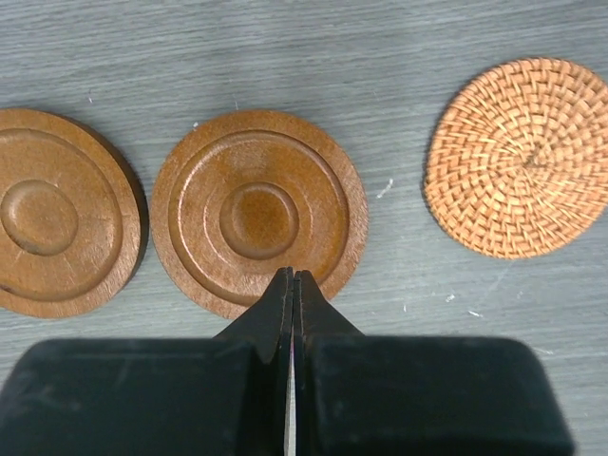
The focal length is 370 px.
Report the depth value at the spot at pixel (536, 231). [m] ~0.191 meters
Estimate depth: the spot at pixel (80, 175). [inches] ~7.3 inches
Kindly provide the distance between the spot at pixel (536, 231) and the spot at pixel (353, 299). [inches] ~4.0 inches
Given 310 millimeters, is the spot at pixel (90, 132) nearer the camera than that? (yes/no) yes
